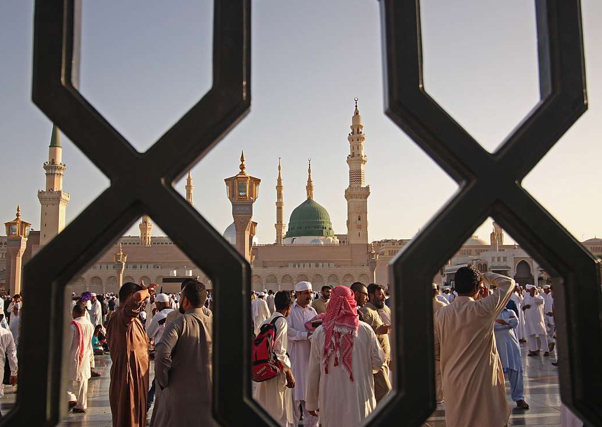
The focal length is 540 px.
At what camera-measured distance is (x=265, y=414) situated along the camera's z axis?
54 centimetres

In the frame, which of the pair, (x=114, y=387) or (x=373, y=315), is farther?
(x=373, y=315)

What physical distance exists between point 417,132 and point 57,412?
483mm

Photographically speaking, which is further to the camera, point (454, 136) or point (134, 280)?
point (134, 280)

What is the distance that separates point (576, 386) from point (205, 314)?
2.49m

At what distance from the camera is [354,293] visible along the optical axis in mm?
4820

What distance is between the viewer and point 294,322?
4912mm

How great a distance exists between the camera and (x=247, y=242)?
91.3 feet

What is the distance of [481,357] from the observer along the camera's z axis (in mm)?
2679

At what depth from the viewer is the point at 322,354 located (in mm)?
3093

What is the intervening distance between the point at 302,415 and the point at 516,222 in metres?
4.98

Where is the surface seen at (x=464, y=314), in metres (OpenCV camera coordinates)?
(0.80, 0.50, 2.66)

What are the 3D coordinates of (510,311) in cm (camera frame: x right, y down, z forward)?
(211, 99, 545)

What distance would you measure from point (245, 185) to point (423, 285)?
25.7m

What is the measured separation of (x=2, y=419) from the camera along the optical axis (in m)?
0.52

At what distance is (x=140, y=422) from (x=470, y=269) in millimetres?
2151

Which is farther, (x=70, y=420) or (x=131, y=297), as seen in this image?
(x=70, y=420)

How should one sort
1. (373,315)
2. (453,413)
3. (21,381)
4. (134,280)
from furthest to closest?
(134,280)
(373,315)
(453,413)
(21,381)

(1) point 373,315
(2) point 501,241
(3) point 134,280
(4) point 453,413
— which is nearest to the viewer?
(4) point 453,413

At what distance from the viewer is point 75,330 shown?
205 inches

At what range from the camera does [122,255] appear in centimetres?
3701

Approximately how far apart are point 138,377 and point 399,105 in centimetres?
311

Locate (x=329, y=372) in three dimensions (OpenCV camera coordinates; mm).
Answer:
(163, 901, 3056)
